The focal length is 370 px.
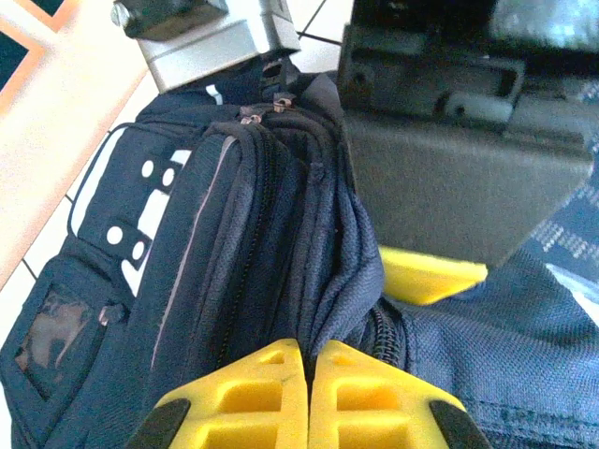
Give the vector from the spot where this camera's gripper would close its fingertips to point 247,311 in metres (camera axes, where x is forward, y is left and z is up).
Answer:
(0.028, 0.018, 0.006)

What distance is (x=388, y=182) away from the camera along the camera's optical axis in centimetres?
9.4

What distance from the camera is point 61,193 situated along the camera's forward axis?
48.3cm

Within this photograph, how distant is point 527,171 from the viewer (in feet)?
0.276

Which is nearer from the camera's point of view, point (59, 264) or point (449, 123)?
point (449, 123)

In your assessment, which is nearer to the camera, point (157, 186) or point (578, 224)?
point (578, 224)

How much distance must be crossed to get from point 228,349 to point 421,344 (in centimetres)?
6.0

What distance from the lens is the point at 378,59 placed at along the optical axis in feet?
0.283

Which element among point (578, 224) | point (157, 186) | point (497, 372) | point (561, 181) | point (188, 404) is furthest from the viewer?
point (157, 186)

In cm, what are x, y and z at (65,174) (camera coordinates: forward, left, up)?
(47.6, 30.2, 6.8)

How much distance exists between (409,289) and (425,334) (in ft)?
0.051

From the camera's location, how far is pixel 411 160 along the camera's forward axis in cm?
9.0

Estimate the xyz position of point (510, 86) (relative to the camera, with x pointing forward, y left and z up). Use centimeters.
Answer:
(8.2, -4.8, 3.2)

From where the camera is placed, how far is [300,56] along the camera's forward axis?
1.228 ft

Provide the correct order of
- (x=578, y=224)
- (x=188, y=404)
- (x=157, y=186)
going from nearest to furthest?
(x=188, y=404) < (x=578, y=224) < (x=157, y=186)

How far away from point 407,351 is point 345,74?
7.8 cm

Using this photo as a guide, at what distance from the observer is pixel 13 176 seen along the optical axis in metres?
0.437

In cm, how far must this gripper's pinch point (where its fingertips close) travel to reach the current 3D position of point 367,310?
2.2

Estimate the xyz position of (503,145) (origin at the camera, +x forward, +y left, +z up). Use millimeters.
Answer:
(84, -47, 19)

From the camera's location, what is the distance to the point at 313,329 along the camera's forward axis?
0.090m

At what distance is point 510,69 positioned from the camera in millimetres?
81

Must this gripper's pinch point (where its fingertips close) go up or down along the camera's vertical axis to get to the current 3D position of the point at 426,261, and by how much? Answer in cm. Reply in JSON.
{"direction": "up", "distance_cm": 2.4}

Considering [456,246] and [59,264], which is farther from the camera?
[59,264]

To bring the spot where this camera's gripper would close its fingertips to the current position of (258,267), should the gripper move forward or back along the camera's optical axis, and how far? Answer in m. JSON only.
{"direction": "forward", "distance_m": 0.030}

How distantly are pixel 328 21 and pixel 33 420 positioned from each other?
0.452m

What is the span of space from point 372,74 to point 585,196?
7.79 inches

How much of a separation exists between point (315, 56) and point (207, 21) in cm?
29.9
